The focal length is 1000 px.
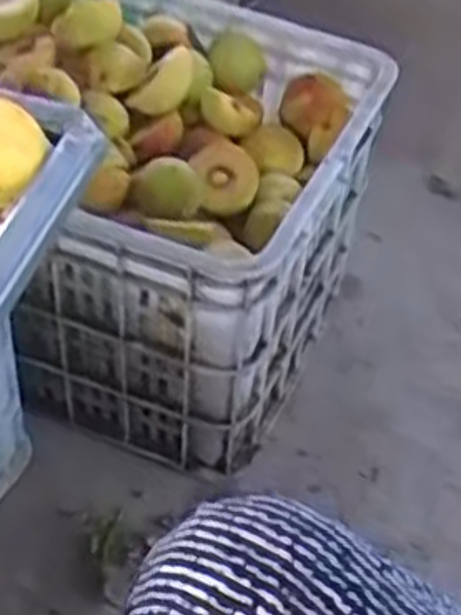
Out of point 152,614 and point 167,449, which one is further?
point 167,449

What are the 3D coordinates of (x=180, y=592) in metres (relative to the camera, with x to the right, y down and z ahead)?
(-0.019, 0.107, 0.367)

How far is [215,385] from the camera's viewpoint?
884mm

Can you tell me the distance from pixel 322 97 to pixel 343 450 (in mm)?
348

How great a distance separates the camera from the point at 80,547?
889 mm

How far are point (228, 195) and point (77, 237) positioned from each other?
6.69 inches

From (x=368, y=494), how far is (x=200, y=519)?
0.586m

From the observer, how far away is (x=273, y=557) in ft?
1.196

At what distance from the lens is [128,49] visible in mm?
982

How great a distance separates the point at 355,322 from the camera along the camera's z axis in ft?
3.781

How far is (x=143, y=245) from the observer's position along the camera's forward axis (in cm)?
79.2

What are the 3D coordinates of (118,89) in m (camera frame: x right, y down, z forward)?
(-0.103, -0.199, 0.974)

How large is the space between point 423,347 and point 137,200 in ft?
1.305

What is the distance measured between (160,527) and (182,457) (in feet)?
0.245

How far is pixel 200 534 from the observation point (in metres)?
0.384

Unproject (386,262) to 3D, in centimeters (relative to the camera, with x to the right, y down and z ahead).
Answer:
(18.9, -5.2, 122.5)

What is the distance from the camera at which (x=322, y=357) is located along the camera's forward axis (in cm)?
110.5

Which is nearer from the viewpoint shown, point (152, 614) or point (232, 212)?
point (152, 614)

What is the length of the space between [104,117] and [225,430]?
12.01 inches

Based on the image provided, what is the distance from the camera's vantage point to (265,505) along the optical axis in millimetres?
389
